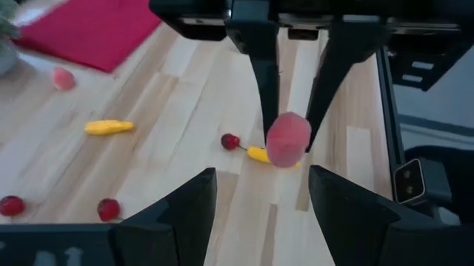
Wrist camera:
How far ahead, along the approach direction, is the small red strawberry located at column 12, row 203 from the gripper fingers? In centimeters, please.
Roughly 11.8 centimeters
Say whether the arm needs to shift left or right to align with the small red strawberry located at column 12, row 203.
Left
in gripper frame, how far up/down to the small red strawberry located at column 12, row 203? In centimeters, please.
10.1 centimeters down
